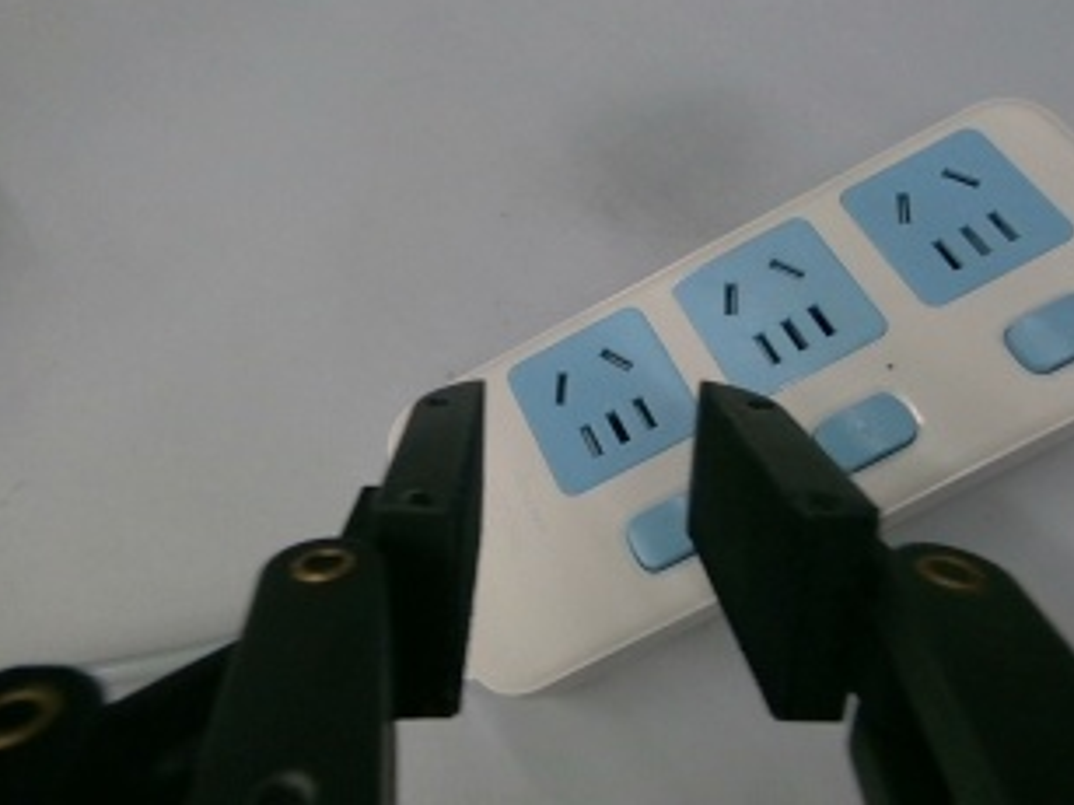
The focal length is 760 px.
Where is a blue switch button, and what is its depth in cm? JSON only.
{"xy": [1068, 327], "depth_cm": 14.6}
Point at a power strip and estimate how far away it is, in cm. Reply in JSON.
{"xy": [970, 295], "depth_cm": 15.4}
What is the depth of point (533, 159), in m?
0.232
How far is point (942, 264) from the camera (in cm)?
15.8
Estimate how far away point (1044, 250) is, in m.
0.153
